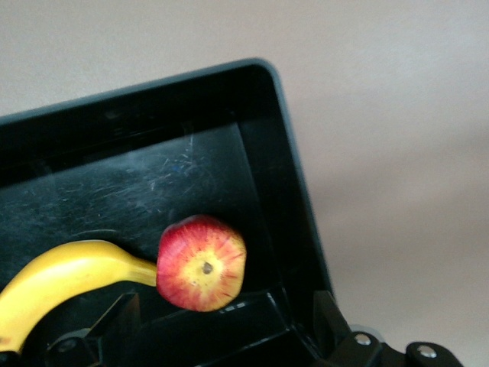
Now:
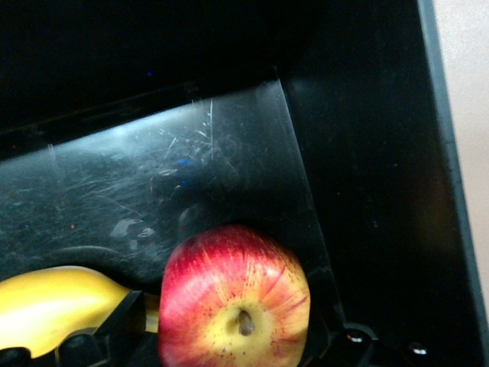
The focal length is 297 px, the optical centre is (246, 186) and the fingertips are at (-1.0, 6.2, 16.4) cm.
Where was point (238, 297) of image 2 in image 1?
[202, 251]
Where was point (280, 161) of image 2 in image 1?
[236, 174]
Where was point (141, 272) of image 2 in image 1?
[143, 247]
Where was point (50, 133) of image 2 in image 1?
[88, 155]
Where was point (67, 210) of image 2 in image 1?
[96, 204]
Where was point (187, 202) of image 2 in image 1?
[175, 200]
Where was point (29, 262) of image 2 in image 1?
[70, 238]
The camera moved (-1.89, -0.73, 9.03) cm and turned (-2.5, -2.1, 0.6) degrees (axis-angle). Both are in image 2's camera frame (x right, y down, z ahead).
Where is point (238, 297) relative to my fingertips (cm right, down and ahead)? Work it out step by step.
Match in image 1: (202, 251)
Lens distortion: small
Without the rotation = (202, 251) rotated by (2.5, 2.1, -0.6) degrees = (214, 238)
Parallax in y = 238 - 297 = -59 px
Pixels from centre = 238 - 186 = 52 px
Depth = (focal length * move down - pixels from centre * move ahead) / parallax = (297 * (-0.73) - 52 * 9.03) / (-59) = (-216.81 - 469.56) / (-59) = -686.37 / (-59) = 11.6 cm
Right of the camera = (x - centre x) * depth / focal length = (238 - 246) * 11.6 / 297 = -0.3 cm
Down from the camera = (y - centre y) * depth / focal length = (297 - 186) * 11.6 / 297 = 4.3 cm
Offset = (right, down, depth) - fingertips = (-0.3, 4.3, 11.6) - (-1.0, 6.2, 16.4) = (0.7, -1.9, -4.8) cm
Would closing now pinch that exact spot? no
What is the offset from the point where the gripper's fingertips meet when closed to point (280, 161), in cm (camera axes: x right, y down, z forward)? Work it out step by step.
Match in image 1: (236, 174)
Lens distortion: small
Without the rotation = (236, 174) rotated by (2.5, 2.1, -0.6) degrees = (247, 161)
Parallax in x = 247 - 280 = -33 px
Pixels from centre = 247 - 246 = 1 px
Depth = (focal length * move right - pixels from centre * move ahead) / parallax = (297 * (-1.89) - 1 * 9.03) / (-33) = (-561.33 - 9.03) / (-33) = -570.36 / (-33) = 17.3 cm
Right of the camera = (x - centre x) * depth / focal length = (280 - 246) * 17.3 / 297 = 2.0 cm
Down from the camera = (y - centre y) * depth / focal length = (161 - 186) * 17.3 / 297 = -1.5 cm
Offset = (right, down, depth) - fingertips = (2.0, -1.5, 17.3) - (-1.0, 6.2, 16.4) = (3.0, -7.7, 0.9) cm
Would closing now pinch that exact spot? no
